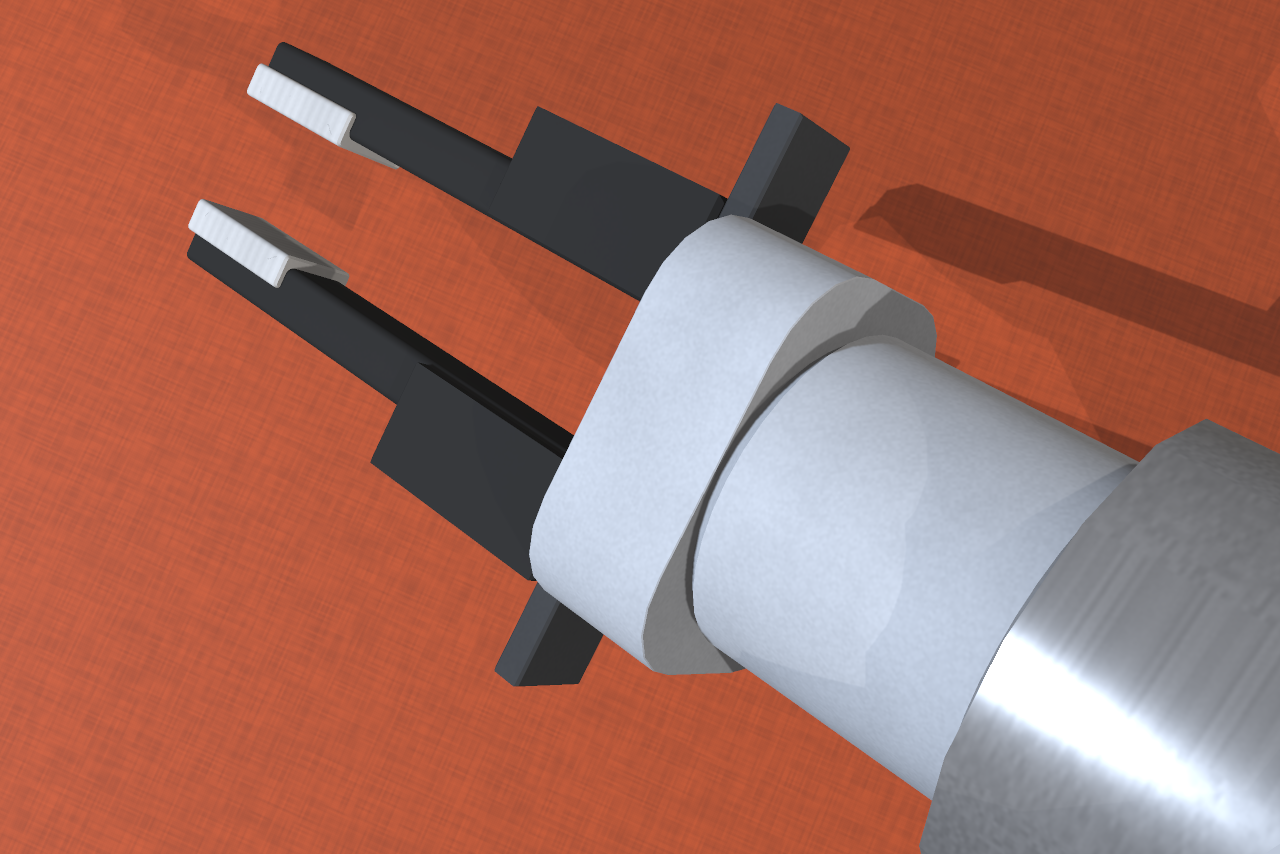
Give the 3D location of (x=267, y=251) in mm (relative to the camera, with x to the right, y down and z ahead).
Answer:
(-76, -36, 294)

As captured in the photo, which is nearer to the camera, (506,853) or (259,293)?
(259,293)

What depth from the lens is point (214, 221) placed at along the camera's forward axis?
0.304 meters

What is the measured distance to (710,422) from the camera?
21.1 centimetres

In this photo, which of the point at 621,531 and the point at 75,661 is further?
the point at 75,661

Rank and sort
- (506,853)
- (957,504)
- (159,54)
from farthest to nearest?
(159,54)
(506,853)
(957,504)

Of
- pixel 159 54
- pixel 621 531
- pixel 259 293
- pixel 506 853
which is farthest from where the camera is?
pixel 159 54

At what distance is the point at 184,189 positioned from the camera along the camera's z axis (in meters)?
0.451

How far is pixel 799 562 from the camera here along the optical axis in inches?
7.87

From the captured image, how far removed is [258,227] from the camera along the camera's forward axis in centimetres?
30.7

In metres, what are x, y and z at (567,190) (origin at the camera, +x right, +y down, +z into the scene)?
(-0.013, -0.042, 0.253)

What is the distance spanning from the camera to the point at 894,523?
194 mm

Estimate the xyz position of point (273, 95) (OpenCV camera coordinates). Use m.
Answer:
(-0.076, -0.069, 0.299)

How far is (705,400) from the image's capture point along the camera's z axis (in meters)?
0.212

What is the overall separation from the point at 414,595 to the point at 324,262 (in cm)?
15.4

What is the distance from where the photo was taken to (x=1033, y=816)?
0.560 ft

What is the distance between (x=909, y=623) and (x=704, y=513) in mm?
37

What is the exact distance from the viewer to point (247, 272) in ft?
0.981

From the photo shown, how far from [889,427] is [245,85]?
1.050 feet

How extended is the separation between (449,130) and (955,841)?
162mm

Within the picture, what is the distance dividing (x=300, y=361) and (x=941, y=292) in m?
0.200
